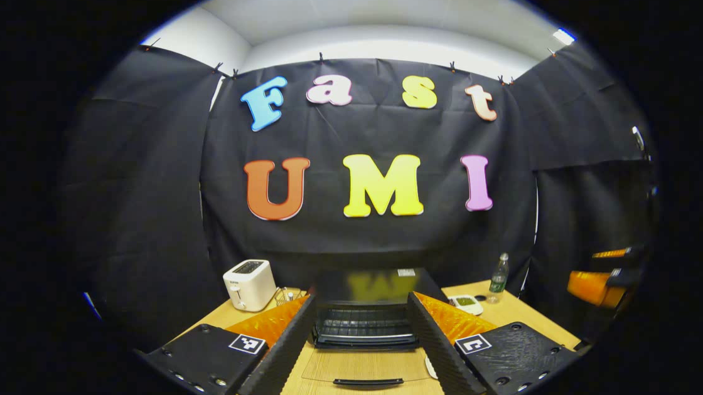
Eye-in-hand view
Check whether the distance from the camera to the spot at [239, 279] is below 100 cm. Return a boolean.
true

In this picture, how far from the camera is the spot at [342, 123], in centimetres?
82.1

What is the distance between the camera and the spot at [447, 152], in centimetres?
79.4

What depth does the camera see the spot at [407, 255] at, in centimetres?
73.1

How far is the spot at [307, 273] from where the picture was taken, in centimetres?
73.2

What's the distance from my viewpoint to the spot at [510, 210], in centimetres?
72.6

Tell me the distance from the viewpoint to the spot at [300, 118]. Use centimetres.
82.2

